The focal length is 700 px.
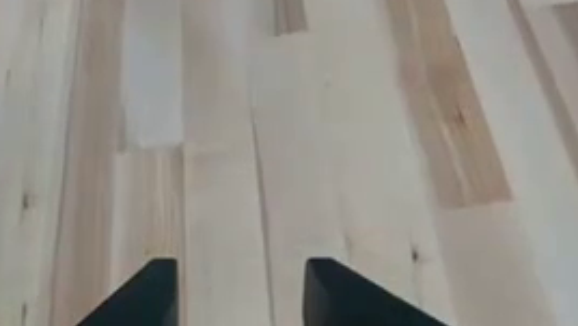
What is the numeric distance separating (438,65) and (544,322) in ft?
0.563

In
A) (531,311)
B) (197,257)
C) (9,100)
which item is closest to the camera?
(531,311)

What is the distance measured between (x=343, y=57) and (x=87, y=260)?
208mm

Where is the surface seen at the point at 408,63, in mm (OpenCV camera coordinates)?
(72, -62, 455)

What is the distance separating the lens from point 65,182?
0.426 m

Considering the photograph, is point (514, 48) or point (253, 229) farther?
point (514, 48)

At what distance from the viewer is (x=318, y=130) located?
43.0 cm

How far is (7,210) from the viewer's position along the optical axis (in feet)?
1.370

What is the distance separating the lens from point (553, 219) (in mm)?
381

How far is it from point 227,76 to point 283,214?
11.6cm

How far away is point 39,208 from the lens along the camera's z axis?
1.362 feet

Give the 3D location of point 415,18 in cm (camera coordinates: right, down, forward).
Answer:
(8.0, -9.5, 47.7)

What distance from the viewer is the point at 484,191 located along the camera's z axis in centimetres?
39.5

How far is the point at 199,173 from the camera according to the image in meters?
0.419

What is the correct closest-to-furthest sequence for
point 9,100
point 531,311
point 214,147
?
1. point 531,311
2. point 214,147
3. point 9,100

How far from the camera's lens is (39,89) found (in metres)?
0.477

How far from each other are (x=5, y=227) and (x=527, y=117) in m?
0.315

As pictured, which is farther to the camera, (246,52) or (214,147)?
(246,52)

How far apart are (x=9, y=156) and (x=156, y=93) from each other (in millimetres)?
106

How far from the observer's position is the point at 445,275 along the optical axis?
368 millimetres

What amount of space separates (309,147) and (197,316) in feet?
0.401

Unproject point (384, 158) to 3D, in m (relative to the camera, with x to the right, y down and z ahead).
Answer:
(0.053, -0.002, 0.413)
